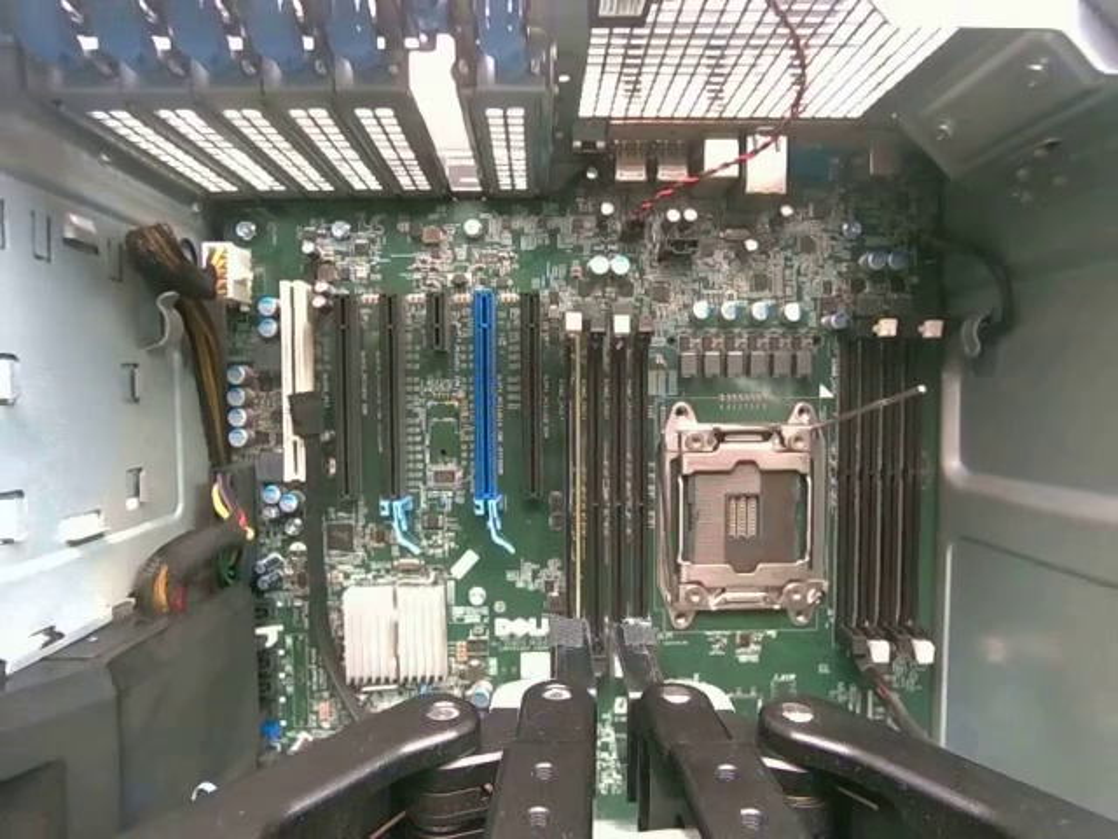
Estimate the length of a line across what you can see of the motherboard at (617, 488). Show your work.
True size ~ 31.2 cm
Opposite edges: (262, 523), (935, 458)
Apparent size = sqrt((935 - 262)**2 + (523 - 458)**2) = 676 px
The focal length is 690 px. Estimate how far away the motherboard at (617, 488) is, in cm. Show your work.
Depth = focal length * true size / apparent size = 690 * 31.2 / 676 = 31.8 cm
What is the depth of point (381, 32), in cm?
19.4
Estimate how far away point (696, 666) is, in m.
0.32
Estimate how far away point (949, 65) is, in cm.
22.3
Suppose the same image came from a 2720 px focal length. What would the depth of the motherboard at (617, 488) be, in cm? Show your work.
Depth = focal length * true size / apparent size = 2720 * 31.2 / 676 = 125.5 cm
